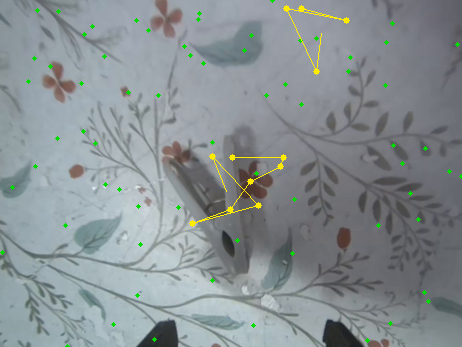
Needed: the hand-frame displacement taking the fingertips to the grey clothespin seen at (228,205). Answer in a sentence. Relative to the jaws and in their own frame, the grey clothespin seen at (228,205) is 10 millimetres left, 40 millimetres up and 32 millimetres forward.
